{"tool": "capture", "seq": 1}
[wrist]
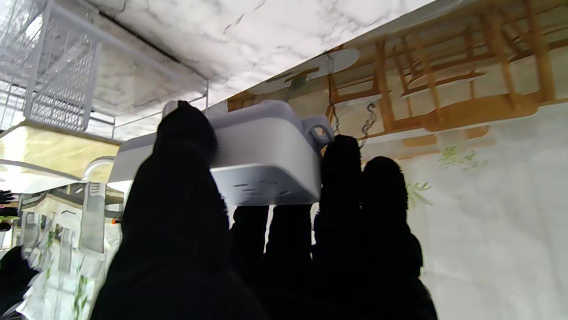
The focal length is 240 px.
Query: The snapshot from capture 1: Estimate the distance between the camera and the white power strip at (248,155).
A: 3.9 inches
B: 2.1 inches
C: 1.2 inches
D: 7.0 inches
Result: A
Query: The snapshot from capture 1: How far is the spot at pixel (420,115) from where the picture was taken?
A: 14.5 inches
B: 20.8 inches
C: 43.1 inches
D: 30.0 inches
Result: B
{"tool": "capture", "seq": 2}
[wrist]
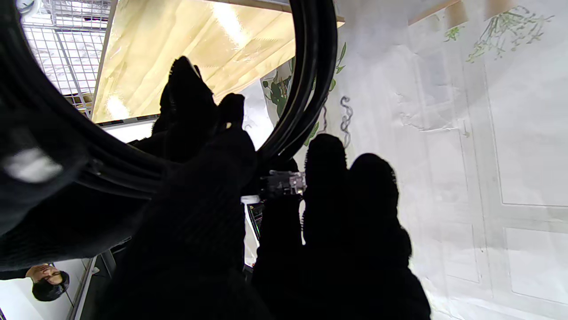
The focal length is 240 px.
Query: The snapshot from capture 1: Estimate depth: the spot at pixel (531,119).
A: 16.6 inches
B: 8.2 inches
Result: A
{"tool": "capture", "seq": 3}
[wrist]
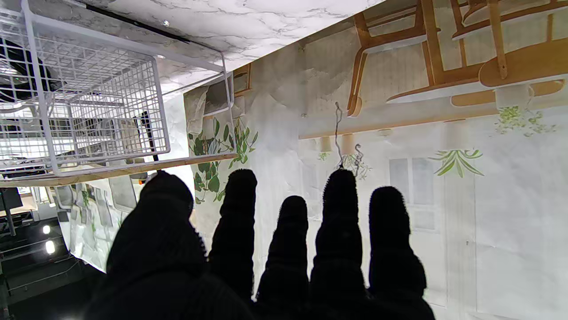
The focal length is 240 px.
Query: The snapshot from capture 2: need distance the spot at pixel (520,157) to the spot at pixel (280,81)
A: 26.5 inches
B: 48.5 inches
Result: A
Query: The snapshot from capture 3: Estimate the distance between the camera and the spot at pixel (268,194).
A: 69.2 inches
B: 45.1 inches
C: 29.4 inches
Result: C
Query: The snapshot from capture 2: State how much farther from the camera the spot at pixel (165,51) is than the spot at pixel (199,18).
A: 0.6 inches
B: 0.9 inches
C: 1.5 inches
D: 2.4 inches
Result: C
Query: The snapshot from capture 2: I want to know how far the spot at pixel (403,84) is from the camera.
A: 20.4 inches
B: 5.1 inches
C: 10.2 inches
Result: A
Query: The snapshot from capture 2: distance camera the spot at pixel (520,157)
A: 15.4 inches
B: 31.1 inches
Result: A
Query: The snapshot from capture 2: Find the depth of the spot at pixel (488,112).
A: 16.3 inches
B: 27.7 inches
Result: A
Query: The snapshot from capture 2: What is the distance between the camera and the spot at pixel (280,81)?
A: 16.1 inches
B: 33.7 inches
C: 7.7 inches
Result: B
